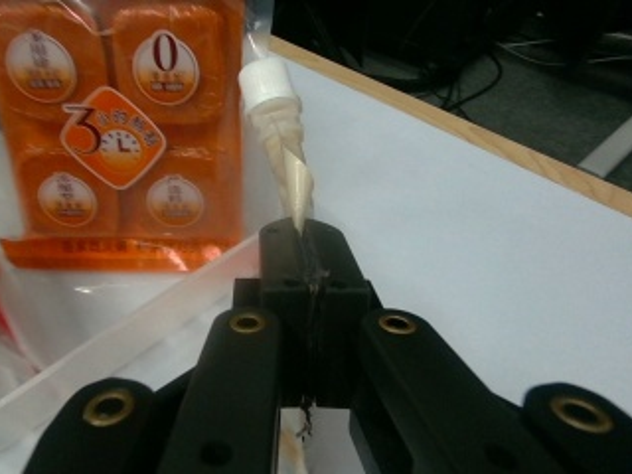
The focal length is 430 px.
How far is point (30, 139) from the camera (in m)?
0.254
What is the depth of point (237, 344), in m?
0.067
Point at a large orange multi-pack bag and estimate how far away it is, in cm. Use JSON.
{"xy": [113, 70], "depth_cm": 23.1}
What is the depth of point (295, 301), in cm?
8.0
